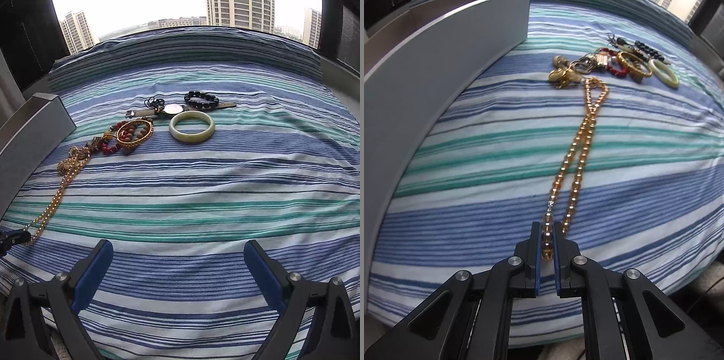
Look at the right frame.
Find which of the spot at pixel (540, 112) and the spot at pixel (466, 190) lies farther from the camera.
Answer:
The spot at pixel (540, 112).
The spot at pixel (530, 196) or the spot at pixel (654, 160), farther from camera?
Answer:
The spot at pixel (654, 160).
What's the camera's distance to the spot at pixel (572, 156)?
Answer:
6.0 in.
